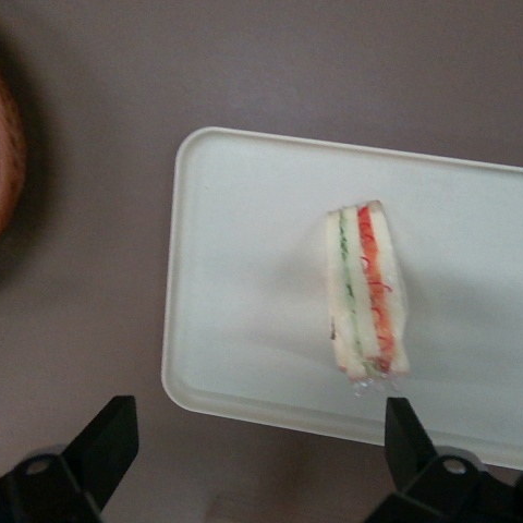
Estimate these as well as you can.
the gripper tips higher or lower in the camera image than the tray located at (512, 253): Lower
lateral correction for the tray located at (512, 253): Right
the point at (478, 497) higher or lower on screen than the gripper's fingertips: Lower
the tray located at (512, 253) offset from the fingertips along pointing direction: 196 mm
